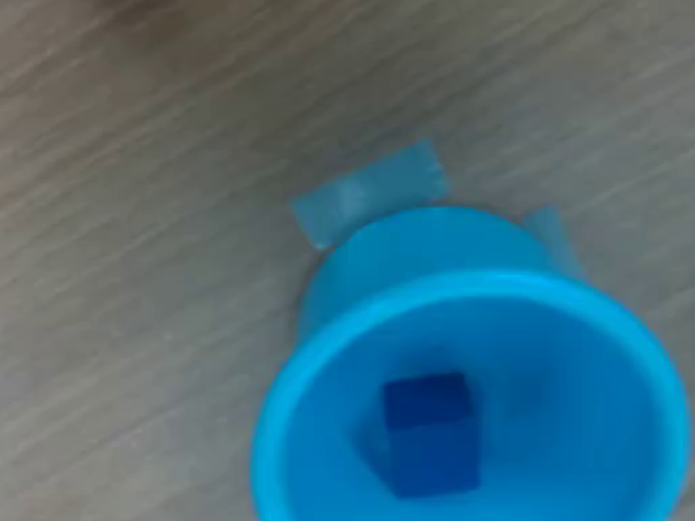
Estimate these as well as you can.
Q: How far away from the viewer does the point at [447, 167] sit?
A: Roughly 23.8 centimeters from the viewpoint.
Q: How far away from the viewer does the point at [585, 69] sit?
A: Roughly 22.9 centimeters from the viewpoint.
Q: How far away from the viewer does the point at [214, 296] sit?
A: Roughly 25.0 centimeters from the viewpoint.
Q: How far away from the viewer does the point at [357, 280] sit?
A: Roughly 20.2 centimeters from the viewpoint.
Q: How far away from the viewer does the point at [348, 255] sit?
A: Roughly 22.9 centimeters from the viewpoint.
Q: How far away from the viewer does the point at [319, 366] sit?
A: Roughly 17.9 centimeters from the viewpoint.
